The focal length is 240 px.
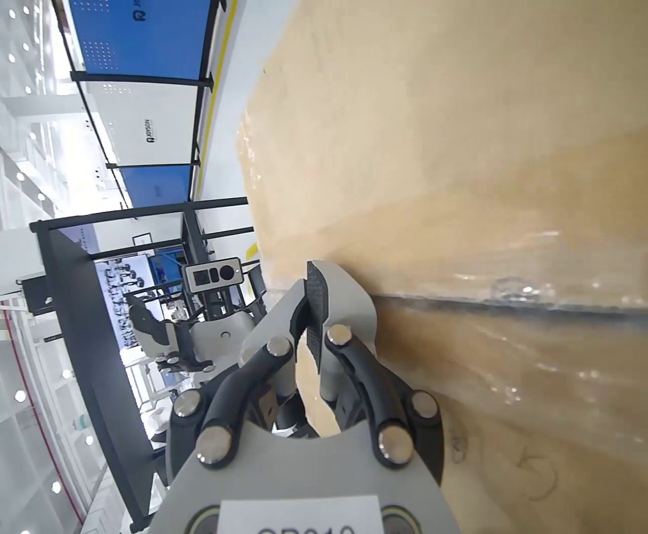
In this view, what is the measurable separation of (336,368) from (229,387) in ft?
0.115

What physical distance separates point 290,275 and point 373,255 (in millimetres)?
75

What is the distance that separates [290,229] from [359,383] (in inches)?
4.20

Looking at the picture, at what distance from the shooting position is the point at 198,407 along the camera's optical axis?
6.9 cm

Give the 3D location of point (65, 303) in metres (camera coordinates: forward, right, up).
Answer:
(0.530, -0.565, -0.089)

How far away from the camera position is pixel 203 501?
0.051 metres

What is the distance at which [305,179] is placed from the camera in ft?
0.456

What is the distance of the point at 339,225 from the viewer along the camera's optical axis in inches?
4.99

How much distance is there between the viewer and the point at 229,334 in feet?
0.757

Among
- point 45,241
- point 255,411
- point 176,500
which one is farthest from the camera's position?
point 45,241

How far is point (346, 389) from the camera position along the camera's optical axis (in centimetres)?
8.3

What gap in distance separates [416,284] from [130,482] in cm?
78.2

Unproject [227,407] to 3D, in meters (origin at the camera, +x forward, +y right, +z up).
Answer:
(0.065, -0.023, -0.039)

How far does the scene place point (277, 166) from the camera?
0.153 metres

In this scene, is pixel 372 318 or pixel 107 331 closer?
pixel 372 318

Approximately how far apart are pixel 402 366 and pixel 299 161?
12.1 cm

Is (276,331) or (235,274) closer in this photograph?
(276,331)

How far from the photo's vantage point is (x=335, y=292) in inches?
3.82

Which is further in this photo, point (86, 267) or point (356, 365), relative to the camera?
point (86, 267)

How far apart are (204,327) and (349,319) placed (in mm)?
175

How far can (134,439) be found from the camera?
2.082 ft

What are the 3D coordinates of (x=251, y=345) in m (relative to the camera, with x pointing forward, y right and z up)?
(0.090, -0.023, -0.030)

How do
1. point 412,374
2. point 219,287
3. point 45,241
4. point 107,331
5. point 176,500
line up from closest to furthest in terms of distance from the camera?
point 176,500
point 412,374
point 219,287
point 45,241
point 107,331
